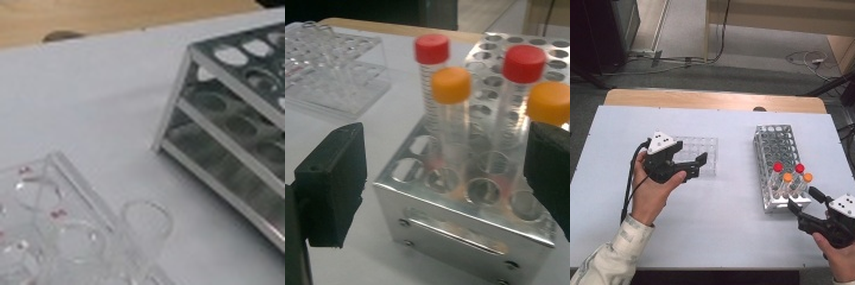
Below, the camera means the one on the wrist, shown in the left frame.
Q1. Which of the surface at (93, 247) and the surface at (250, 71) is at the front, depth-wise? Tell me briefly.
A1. Closer: the surface at (93, 247)

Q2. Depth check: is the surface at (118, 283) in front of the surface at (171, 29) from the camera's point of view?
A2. yep

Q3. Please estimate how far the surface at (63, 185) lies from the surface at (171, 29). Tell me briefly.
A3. Somewhere around 31 cm.

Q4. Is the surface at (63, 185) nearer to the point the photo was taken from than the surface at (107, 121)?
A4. yep

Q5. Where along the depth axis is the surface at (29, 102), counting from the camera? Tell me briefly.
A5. Depth: 38 cm.

